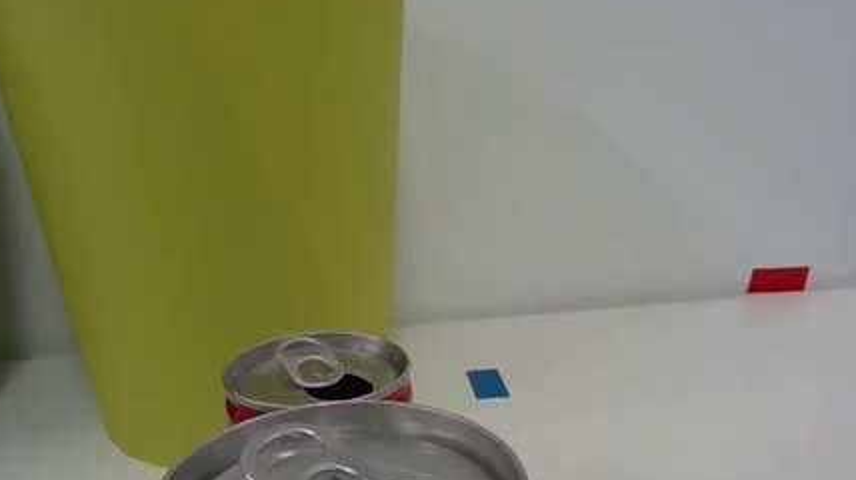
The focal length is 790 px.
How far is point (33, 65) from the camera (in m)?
0.304
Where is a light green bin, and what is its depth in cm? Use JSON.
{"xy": [207, 169], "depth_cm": 31.4}
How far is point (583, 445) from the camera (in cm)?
38.0
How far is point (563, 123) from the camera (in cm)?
50.5
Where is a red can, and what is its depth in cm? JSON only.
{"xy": [317, 379], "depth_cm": 21.5}
